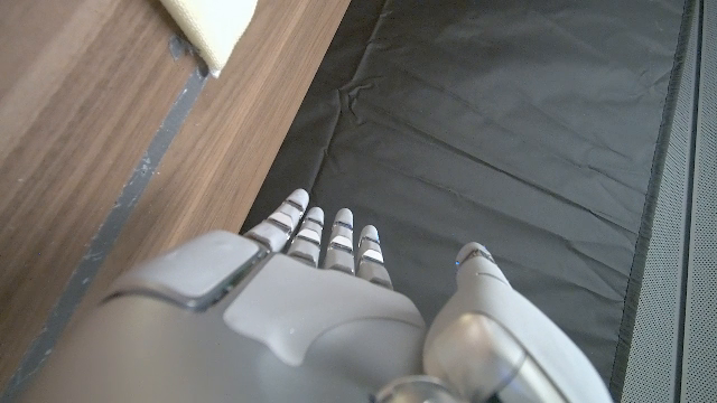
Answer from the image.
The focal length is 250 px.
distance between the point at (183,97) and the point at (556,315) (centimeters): 70.1
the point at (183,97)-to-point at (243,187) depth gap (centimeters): 18.5
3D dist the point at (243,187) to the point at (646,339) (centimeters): 87.9
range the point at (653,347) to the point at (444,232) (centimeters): 53.8
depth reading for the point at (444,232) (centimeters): 50.2
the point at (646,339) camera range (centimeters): 55.1
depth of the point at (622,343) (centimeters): 54.1
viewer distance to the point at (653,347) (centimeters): 55.1
